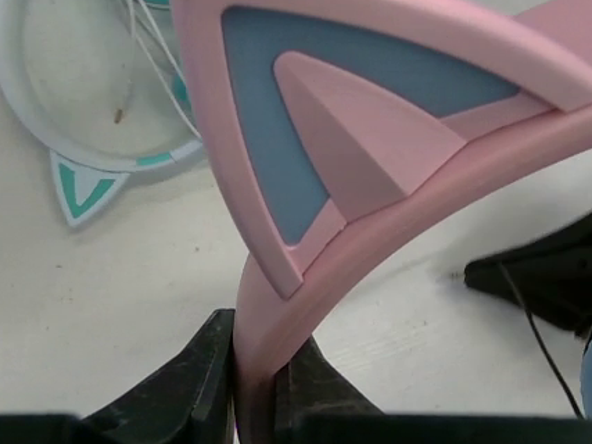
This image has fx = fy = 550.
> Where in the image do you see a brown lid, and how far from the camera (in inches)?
There isn't a brown lid in this view.
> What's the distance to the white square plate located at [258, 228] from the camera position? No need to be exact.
I can't find the white square plate in this picture.
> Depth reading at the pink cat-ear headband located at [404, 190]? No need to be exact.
around 3 inches
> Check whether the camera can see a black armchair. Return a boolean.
false
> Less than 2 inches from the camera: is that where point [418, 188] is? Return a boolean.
false
